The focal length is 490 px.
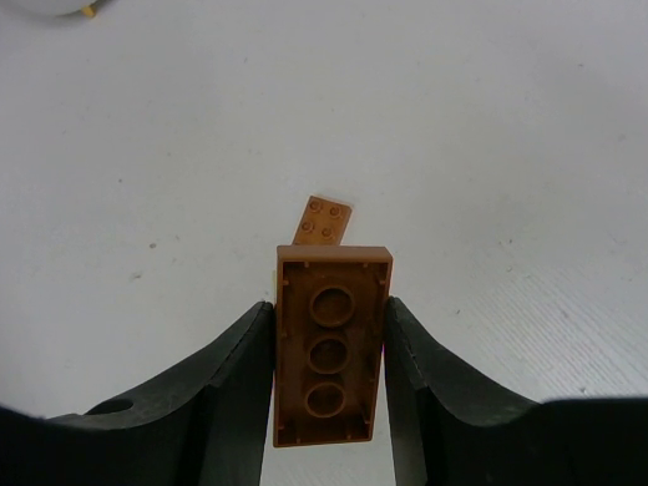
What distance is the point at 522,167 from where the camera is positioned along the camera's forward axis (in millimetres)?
334

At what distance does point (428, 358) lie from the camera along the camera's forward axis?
0.095 metres

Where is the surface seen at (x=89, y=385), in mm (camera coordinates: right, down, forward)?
(-180, 110, 384)

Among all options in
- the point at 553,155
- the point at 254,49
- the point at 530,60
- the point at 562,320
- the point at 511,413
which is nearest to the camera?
the point at 511,413

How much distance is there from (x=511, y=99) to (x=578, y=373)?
0.193 m

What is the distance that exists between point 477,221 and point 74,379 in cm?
32.8

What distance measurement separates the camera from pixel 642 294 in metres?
0.294

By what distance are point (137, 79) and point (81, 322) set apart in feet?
0.714

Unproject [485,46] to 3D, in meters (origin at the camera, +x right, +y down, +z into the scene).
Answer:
(0.121, -0.148, 0.365)

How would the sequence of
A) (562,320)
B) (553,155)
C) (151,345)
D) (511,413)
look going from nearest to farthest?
(511,413)
(562,320)
(553,155)
(151,345)

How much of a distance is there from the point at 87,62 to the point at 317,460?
40.8 centimetres

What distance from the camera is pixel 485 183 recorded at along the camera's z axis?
1.111 feet

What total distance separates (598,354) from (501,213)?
0.108m

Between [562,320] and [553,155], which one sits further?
[553,155]

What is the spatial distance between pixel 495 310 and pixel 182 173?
26.6cm

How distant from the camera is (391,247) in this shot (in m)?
0.346

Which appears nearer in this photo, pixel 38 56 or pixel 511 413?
pixel 511 413

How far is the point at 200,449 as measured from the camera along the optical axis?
7.3 centimetres

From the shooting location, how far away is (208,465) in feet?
0.251

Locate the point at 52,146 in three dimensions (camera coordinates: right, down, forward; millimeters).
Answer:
(-246, -88, 456)

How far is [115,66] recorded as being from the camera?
1.510ft

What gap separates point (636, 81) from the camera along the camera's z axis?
327 millimetres

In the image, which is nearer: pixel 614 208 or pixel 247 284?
pixel 614 208
